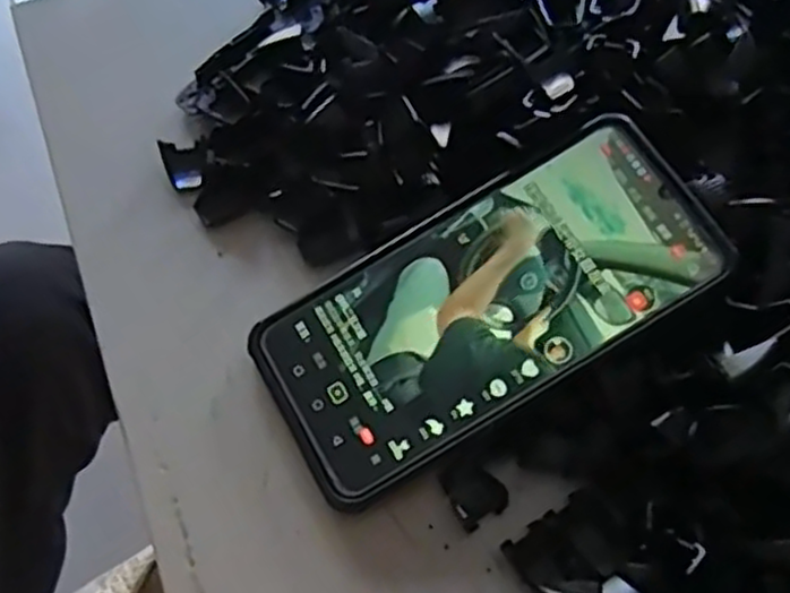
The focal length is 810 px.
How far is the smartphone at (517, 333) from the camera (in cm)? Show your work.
Opposite edges: (289, 429), (690, 188)
True size across the view: about 17.2 cm
Size in the image = sqrt((690 - 289)^2 + (429 - 188)^2) = 468 px
Depth = focal length * true size / size in the image = 810 * 17.2 / 468 = 29.8 cm
